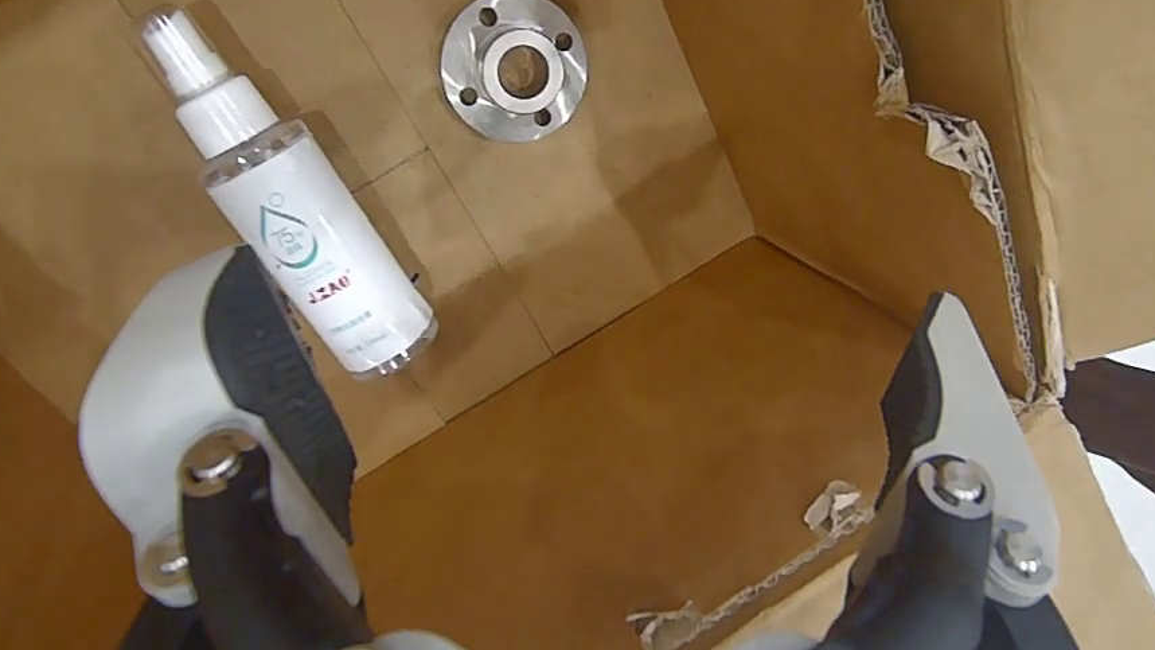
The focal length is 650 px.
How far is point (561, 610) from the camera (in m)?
0.198
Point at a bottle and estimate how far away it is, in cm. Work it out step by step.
Position in the image: (269, 175)
Edges: (154, 11), (401, 368)
Apparent size = sqrt((401 - 154)^2 + (368 - 11)^2) = 434 px
Real size ≈ 14.1 cm
Distance from the camera = focal length * real size / apparent size = 650 * 14.1 / 434 = 21.1 cm
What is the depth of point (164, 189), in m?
0.247
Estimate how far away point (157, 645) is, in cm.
7.8
